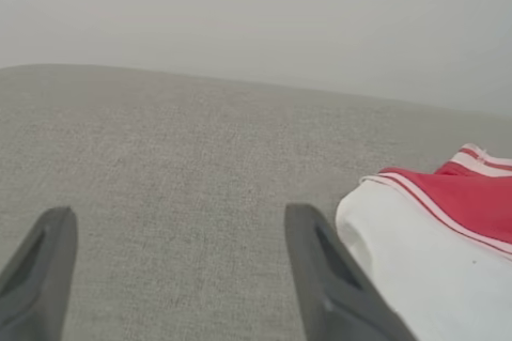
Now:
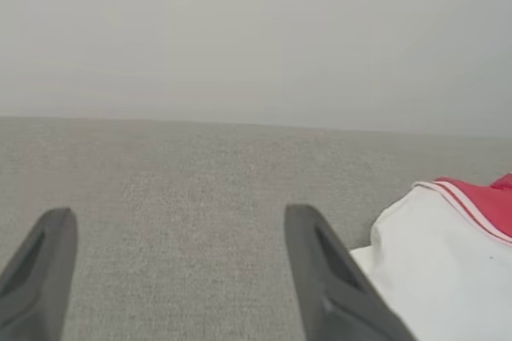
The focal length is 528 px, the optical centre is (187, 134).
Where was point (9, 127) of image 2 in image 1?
[118, 74]
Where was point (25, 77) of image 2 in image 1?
[126, 33]
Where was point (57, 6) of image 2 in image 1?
out of view
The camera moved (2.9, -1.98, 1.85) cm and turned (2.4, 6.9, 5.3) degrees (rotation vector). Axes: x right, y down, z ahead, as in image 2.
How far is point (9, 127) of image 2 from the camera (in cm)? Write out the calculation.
Match in image 1: (118, 74)
Lens distortion: small
With the camera's turn undone = (118, 74) rotated by (-2.4, -6.9, -5.3) degrees = (48, 105)
Shift in x = 48 − 9 = 39 px
Pixels from centre = 48 − 187 = -139 px
Depth = (focal length × move right − pixels from centre × move ahead) ÷ shift = (528 × 2.9 − (-139) × 1.85) ÷ 39 = (1531.2 − (-257.15)) ÷ 39 = 1788.35 ÷ 39 = 45.9 cm
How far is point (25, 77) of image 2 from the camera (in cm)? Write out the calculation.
Match in image 1: (126, 33)
Lens distortion: small
With the camera's turn undone = (126, 33) rotated by (-2.4, -6.9, -5.3) degrees = (53, 63)
Shift in x = 53 − 25 = 28 px
Pixels from centre = 53 − 187 = -134 px
Depth = (focal length × move right − pixels from centre × move ahead) ÷ shift = (528 × 2.9 − (-134) × 1.85) ÷ 28 = (1531.2 − (-247.9)) ÷ 28 = 1779.1 ÷ 28 = 63.5 cm
